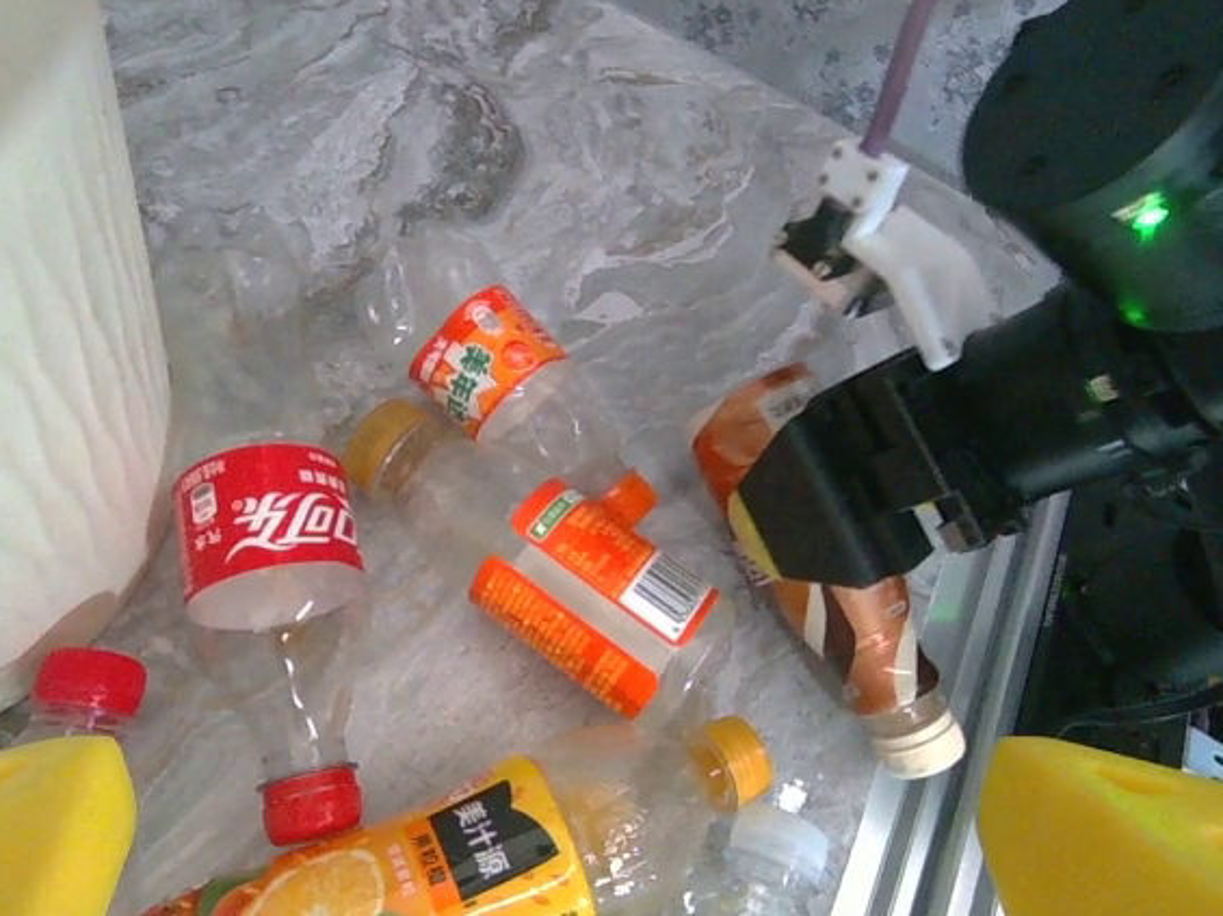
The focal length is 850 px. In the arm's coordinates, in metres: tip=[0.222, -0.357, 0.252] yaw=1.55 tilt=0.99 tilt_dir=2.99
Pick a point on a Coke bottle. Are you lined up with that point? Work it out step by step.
Coke bottle: at (273, 533)
Going straight down, the gripper lands at: (434, 895)
Gap right in the picture ≈ -0.060 m
Gap up in the picture ≈ 0.106 m
Picture right, in the arm's axes = (cos(yaw), sin(yaw)) = (cos(1.55), sin(1.55)) = (0.021, 1.000)
Picture up, in the arm's axes = (-sin(yaw), cos(yaw)) = (-1.000, 0.021)
Move = gap right * picture right + gap up * picture up = -0.060 * (0.021, 1.000) + 0.106 * (-1.000, 0.021) = (-0.107, -0.058) m
Target = tip + move = (0.222, -0.357) + (-0.107, -0.058) = (0.115, -0.415) m
Length of the move = sqrt((-0.107)^2 + (-0.058)^2) = 0.122 m
Lined up (within 0.02 m)? 0.122 >= 0.02, so no
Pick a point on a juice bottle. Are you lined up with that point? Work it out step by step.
Juice bottle: at (382, 888)
Going straight down, the gripper lands at: (434, 895)
Gap right in the picture ≈ -0.015 m
Gap up in the picture ≈ 0.002 m
Picture right, in the arm's axes = (cos(yaw), sin(yaw)) = (cos(1.55), sin(1.55)) = (0.021, 1.000)
Picture up, in the arm's axes = (-sin(yaw), cos(yaw)) = (-1.000, 0.021)
Move = gap right * picture right + gap up * picture up = -0.015 * (0.021, 1.000) + 0.002 * (-1.000, 0.021) = (-0.002, -0.015) m
Target = tip + move = (0.222, -0.357) + (-0.002, -0.015) = (0.220, -0.372) m
Length of the move = sqrt((-0.002)^2 + (-0.015)^2) = 0.015 m
Lined up (within 0.02 m)? 0.015 < 0.02, so yes
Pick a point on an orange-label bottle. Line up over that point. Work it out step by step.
Orange-label bottle: at (585, 598)
Going straight down, the gripper lands at: (434, 895)
Gap right in the picture ≈ 0.046 m
Gap up in the picture ≈ 0.094 m
Picture right, in the arm's axes = (cos(yaw), sin(yaw)) = (cos(1.55), sin(1.55)) = (0.021, 1.000)
Picture up, in the arm's axes = (-sin(yaw), cos(yaw)) = (-1.000, 0.021)
Move = gap right * picture right + gap up * picture up = 0.046 * (0.021, 1.000) + 0.094 * (-1.000, 0.021) = (-0.093, 0.048) m
Target = tip + move = (0.222, -0.357) + (-0.093, 0.048) = (0.129, -0.309) m
Length of the move = sqrt((-0.093)^2 + 0.048^2) = 0.105 m
Lined up before moving (within 0.02 m)? 0.105 >= 0.02, so no
